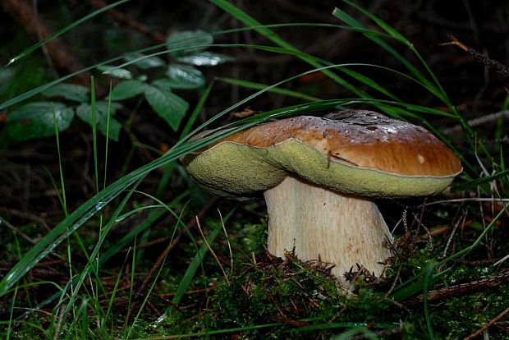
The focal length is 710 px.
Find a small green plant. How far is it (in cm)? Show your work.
Location: (130, 86)
Opposite edges: (7, 132), (229, 57)
Span in pixels = sqrt((229 - 7)^2 + (132 - 57)^2) = 234 px
Actual span ≈ 16.4 cm
Depth = focal length * actual span / span in pixels = 710 * 16.4 / 234 = 49.8 cm
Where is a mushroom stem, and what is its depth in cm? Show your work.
Location: (327, 227)
Opposite edges: (266, 202), (389, 251)
Span in pixels = sqrt((389 - 266)^2 + (251 - 202)^2) = 132 px
Actual span ≈ 7.3 cm
Depth = focal length * actual span / span in pixels = 710 * 7.3 / 132 = 39.3 cm
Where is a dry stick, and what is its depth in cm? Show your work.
Location: (212, 250)
Opposite edges: (196, 216), (229, 284)
Span in pixels = sqrt((229 - 196)^2 + (284 - 216)^2) = 76 px
Actual span ≈ 4.3 cm
Depth = focal length * actual span / span in pixels = 710 * 4.3 / 76 = 40.2 cm
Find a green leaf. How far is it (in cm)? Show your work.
Location: (38, 120)
Opposite edges: (6, 127), (73, 112)
Span in pixels = sqrt((73 - 6)^2 + (127 - 112)^2) = 69 px
Actual span ≈ 4.7 cm
Depth = focal length * actual span / span in pixels = 710 * 4.7 / 69 = 48.4 cm
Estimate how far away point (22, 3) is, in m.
0.63
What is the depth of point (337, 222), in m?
0.39
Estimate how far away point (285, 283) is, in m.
0.37
